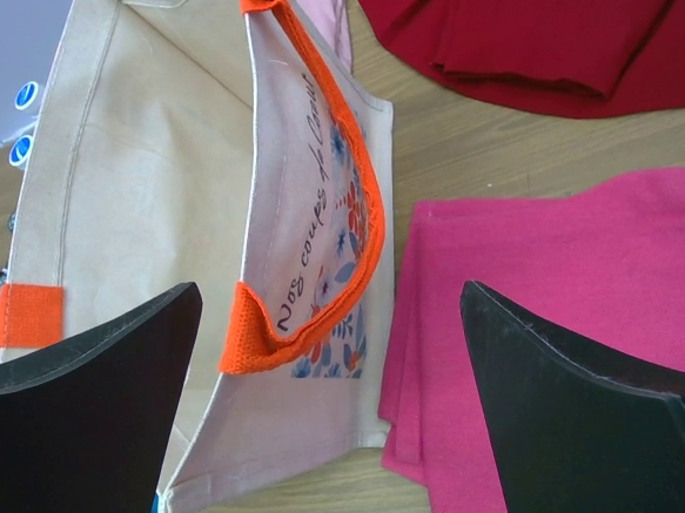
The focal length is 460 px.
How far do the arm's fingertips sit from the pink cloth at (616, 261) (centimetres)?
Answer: 28.1
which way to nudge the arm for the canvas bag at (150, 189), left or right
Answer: left
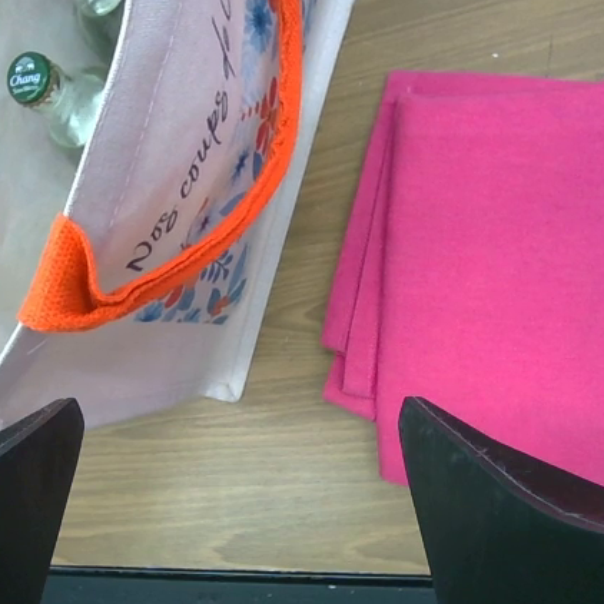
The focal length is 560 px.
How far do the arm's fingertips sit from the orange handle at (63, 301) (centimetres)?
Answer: 7.6
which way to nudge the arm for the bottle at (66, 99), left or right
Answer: left
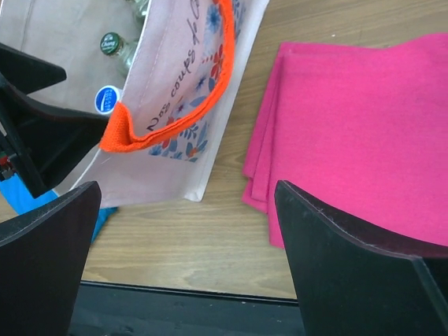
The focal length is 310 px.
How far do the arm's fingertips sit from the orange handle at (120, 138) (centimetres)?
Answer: 10.6
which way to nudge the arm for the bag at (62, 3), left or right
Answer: left
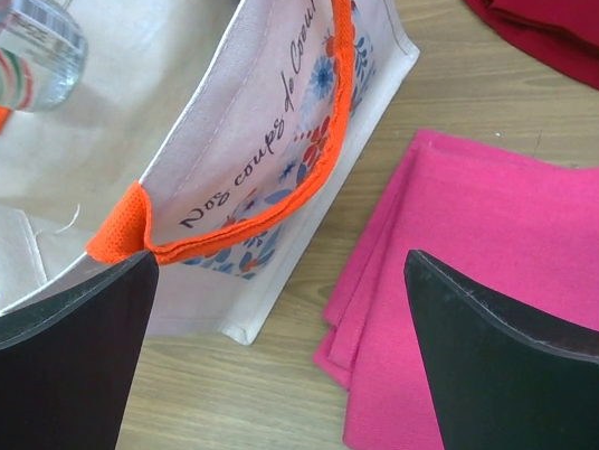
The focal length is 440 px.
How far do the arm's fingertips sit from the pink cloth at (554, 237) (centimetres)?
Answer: 27.4
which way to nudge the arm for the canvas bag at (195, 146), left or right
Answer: left
